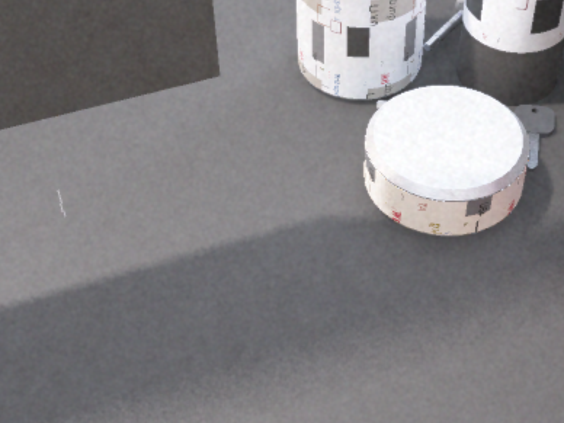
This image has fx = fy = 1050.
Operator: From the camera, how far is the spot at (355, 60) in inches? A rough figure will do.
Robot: 23
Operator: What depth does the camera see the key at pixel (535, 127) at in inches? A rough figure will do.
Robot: 23
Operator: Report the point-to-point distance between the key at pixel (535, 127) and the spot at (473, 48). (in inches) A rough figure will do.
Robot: 2
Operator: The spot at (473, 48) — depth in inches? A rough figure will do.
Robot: 23
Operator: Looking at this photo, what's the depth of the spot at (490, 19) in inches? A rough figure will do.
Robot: 22
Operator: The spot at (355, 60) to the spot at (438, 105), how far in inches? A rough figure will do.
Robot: 2
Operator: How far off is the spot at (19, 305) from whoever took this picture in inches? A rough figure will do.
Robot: 20
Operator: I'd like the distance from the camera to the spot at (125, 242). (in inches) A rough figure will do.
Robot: 21
